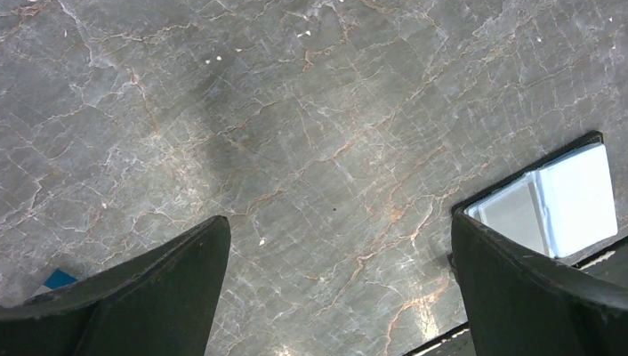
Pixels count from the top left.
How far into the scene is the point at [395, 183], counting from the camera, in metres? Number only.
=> 0.299
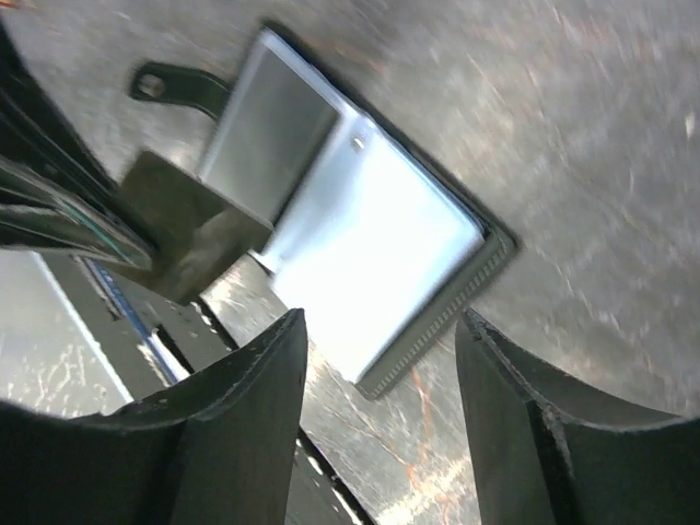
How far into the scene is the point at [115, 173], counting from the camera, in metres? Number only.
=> 0.327
